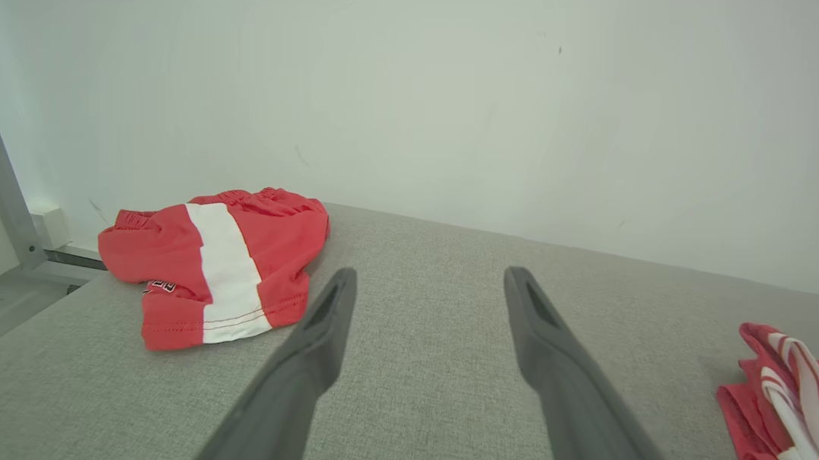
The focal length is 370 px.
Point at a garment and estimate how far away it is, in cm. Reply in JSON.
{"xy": [221, 249], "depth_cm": 32.2}
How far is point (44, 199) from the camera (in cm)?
75.1
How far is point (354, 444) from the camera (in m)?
0.214
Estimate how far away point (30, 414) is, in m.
0.207
